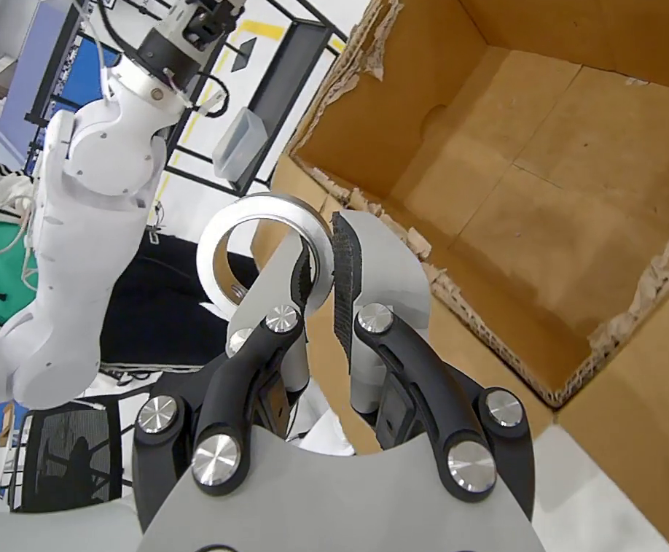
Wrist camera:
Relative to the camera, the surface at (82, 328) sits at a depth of 46.1 centimetres.
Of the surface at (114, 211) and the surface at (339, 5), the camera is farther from the surface at (339, 5).
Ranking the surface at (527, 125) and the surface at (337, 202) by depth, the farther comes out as the surface at (527, 125).
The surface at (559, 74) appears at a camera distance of 29.7 centimetres.
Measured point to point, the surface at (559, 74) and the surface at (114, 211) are 48.4 centimetres apart.
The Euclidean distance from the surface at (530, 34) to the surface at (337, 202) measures 25.1 centimetres.
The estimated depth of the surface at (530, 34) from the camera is 28.4 centimetres.
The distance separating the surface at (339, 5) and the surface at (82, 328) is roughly 209.7 centimetres.
